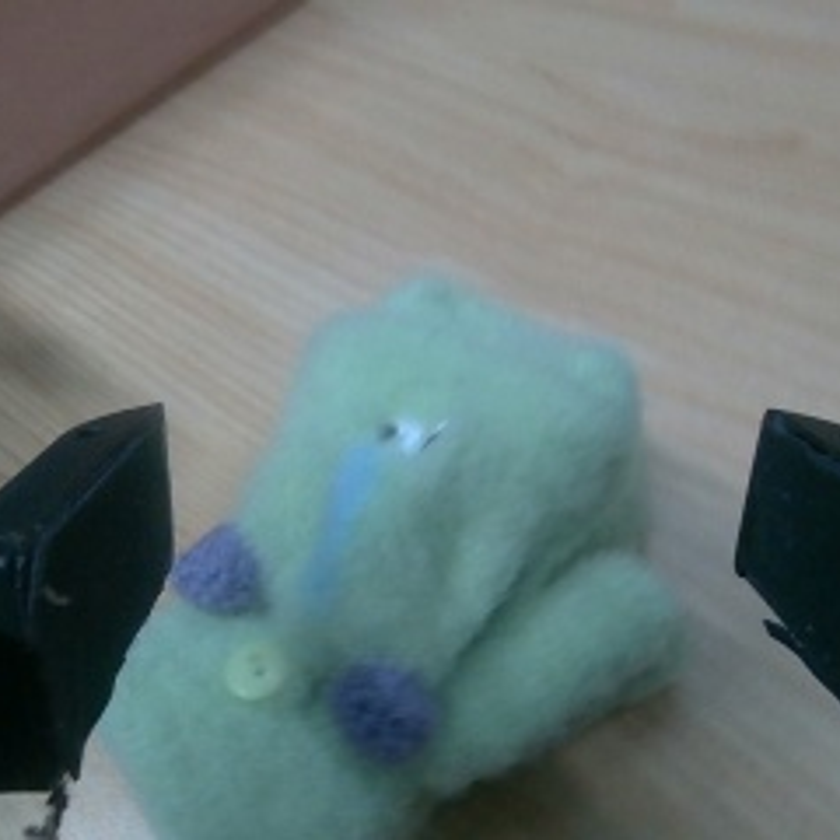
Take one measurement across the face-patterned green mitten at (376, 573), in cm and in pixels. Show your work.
Physical size ≈ 10.7 cm
Edge pixels: (103, 733), (638, 421)
Size in pixels = √((638 - 103)² + (733 - 421)²) = 619 px
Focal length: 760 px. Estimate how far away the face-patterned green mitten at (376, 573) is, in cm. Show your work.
Distance from the camera = focal length × physical size / size in pixels = 760 × 10.7 / 619 = 13.1 cm
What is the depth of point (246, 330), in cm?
22.3
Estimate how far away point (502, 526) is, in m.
0.126
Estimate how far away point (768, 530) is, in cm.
8.9
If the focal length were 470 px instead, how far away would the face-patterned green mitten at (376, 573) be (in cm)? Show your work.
Distance from the camera = focal length × physical size / size in pixels = 470 × 10.7 / 619 = 8.1 cm
